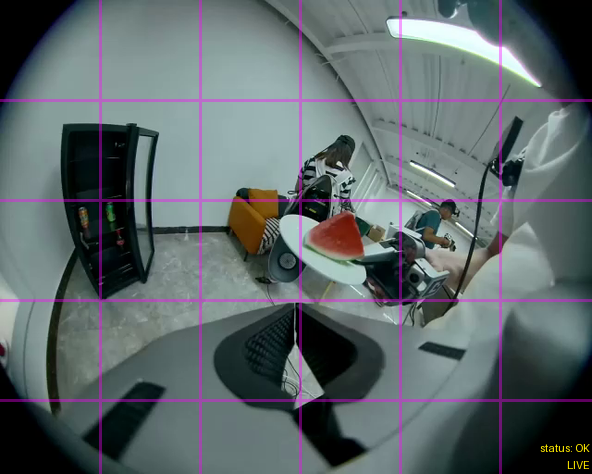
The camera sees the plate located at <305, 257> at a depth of 17.0 cm.
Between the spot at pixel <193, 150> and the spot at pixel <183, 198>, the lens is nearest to the spot at pixel <193, 150>.
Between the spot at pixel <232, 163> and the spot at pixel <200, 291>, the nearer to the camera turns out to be the spot at pixel <200, 291>.
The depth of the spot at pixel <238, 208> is 152.7 cm.
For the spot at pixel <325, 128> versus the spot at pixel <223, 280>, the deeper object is the spot at pixel <325, 128>.
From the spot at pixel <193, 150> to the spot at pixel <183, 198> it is 50.8 cm.
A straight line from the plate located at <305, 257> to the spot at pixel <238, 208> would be 155.8 cm long.
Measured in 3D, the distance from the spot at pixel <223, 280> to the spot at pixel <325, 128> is 239.0 cm.
